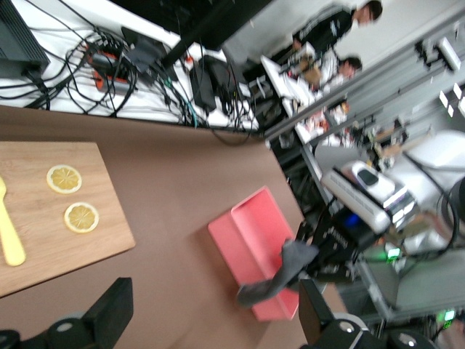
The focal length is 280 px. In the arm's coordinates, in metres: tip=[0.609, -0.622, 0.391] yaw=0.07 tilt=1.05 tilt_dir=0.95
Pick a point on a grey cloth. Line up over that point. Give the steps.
Grey cloth: at (298, 254)
Where the gripper would land: (11, 348)
Gap right in the picture ≈ 0.236 m
Gap up in the picture ≈ 0.108 m
Picture right, in the arm's axes = (cos(yaw), sin(yaw)) = (cos(0.07), sin(0.07)) = (0.998, 0.070)
Picture up, in the arm's axes = (-sin(yaw), cos(yaw)) = (-0.070, 0.998)
Move = gap right × picture right + gap up × picture up = 0.236 × (0.998, 0.070) + 0.108 × (-0.070, 0.998) = (0.228, 0.124) m
Target = tip + move = (0.609, -0.622) + (0.228, 0.124) = (0.837, -0.498) m
Distance to move = √(0.228² + 0.124²) = 0.260 m
Lined up before the move (within 0.02 m)? 0.260 ≥ 0.02, so no
